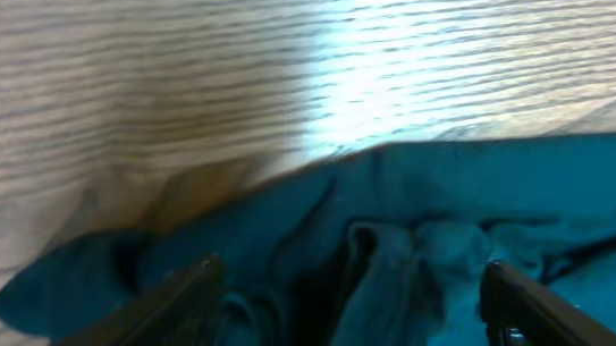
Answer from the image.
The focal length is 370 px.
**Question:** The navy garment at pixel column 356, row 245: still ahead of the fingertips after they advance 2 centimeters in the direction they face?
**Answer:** yes

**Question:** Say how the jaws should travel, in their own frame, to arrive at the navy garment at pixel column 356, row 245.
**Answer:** right by 0.1 centimeters, then down by 3.3 centimeters, then forward by 4.7 centimeters

